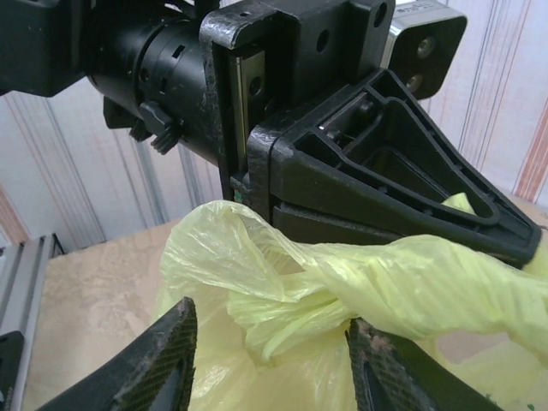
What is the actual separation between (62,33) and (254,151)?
100mm

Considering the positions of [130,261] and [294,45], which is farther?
[130,261]

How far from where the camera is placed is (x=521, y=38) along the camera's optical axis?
0.515 m

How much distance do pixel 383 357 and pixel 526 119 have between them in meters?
0.629

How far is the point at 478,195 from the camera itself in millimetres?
106

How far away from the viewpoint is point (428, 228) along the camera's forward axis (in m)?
0.097

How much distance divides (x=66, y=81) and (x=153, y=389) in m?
0.140

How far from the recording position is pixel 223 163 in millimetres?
124

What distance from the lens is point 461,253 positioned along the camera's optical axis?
0.240 ft

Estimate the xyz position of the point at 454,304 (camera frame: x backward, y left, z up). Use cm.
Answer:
(-7.0, -3.8, -2.1)

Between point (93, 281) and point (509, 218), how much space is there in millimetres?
493

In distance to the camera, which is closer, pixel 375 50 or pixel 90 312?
pixel 375 50

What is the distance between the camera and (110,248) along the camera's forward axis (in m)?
0.524

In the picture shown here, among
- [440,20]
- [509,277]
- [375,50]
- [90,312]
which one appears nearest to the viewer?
[509,277]

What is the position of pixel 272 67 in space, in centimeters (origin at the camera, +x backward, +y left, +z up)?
(-10.3, 0.0, 4.2)

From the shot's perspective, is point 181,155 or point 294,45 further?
point 181,155

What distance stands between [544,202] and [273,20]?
63.4 cm

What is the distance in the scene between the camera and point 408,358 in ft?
0.217

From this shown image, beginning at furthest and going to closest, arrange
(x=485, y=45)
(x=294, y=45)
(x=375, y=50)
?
(x=485, y=45) > (x=375, y=50) > (x=294, y=45)

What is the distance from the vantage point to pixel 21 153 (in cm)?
50.4

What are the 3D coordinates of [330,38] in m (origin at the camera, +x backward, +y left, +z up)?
(-0.105, -0.018, 0.051)

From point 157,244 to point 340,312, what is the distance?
479 millimetres

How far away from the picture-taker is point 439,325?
0.071m
